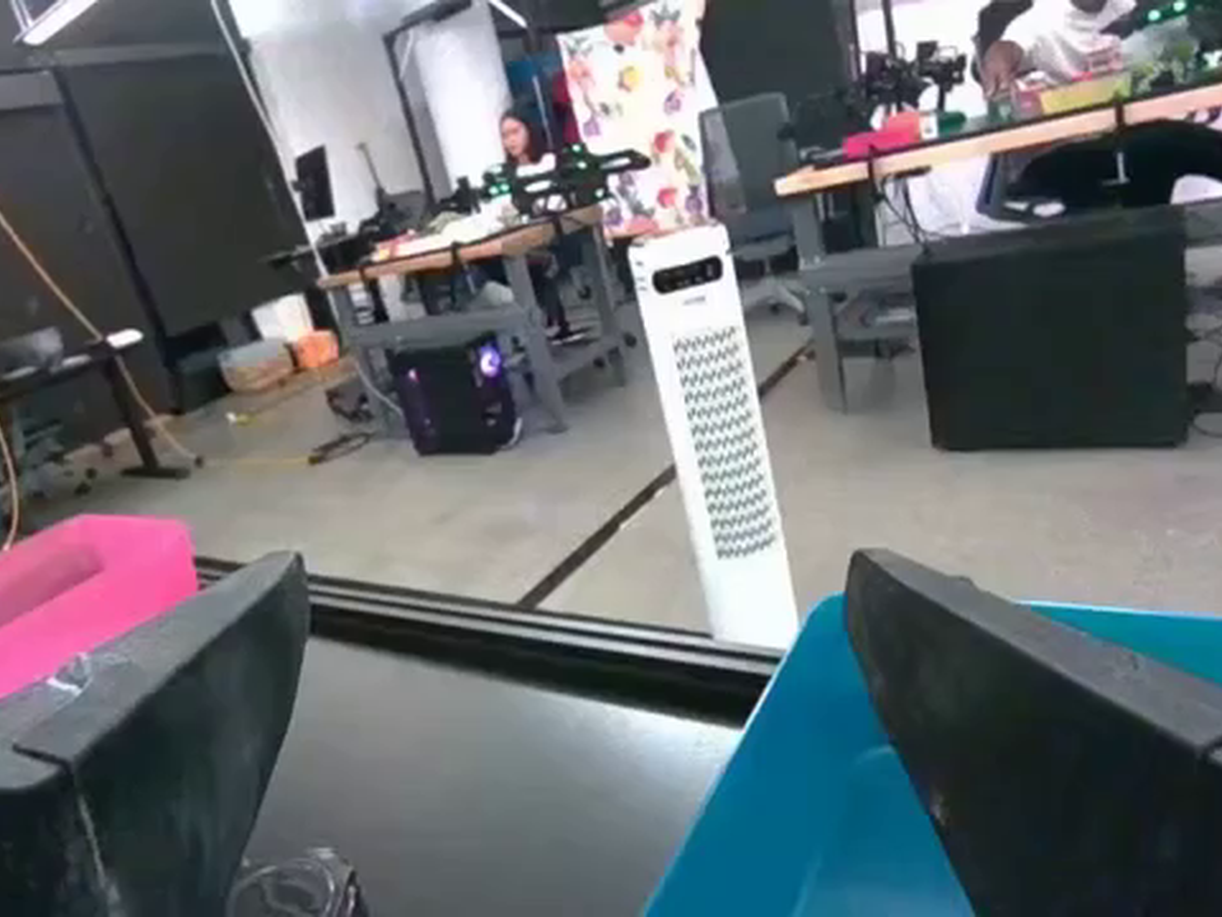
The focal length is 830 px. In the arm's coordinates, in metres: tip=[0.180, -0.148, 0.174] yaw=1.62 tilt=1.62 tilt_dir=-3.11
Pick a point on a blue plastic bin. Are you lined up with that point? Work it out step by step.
Blue plastic bin: at (813, 844)
Where the gripper would land if lowered straight down: below the image
Offset right in the image ~ 0.049 m
Offset up in the image ~ 0.131 m
Image right, in the arm's axes = (cos(yaw), sin(yaw)) = (cos(1.62), sin(1.62)) = (-0.049, 0.999)
Image up, in the arm's axes = (-sin(yaw), cos(yaw)) = (-0.999, -0.049)
Move = offset right * image right + offset up * image up = 0.049 * (-0.049, 0.999) + 0.131 * (-0.999, -0.049) = (-0.133, 0.043) m
Target = tip + move = (0.180, -0.148) + (-0.133, 0.043) = (0.047, -0.105) m
Distance to move = sqrt((-0.133)**2 + 0.043**2) = 0.140 m
Lined up (within 0.02 m)? 0.140 >= 0.02, so no
